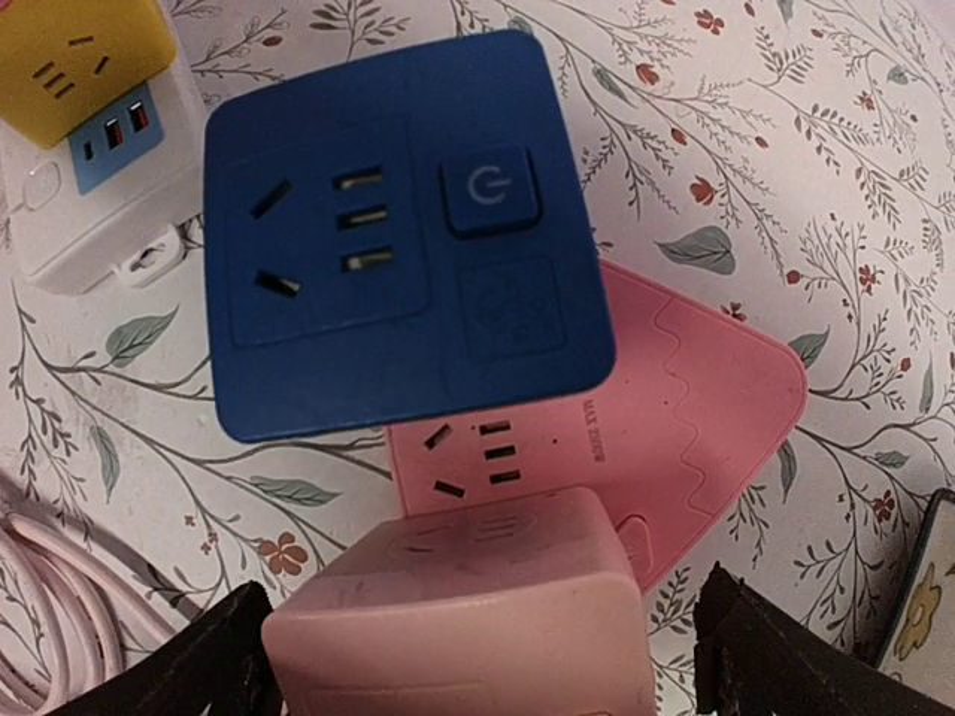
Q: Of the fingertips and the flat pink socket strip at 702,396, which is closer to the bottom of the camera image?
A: the fingertips
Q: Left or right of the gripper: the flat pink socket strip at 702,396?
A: right
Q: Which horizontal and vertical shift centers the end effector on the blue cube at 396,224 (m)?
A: left: 0.013 m, then up: 0.074 m
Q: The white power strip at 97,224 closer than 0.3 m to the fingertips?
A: yes
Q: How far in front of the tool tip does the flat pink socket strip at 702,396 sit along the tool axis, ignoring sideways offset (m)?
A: around 0.043 m
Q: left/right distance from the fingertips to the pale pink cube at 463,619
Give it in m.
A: left: 0.004 m
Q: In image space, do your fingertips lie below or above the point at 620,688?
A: above
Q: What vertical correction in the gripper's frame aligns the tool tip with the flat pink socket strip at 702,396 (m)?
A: up: 0.026 m
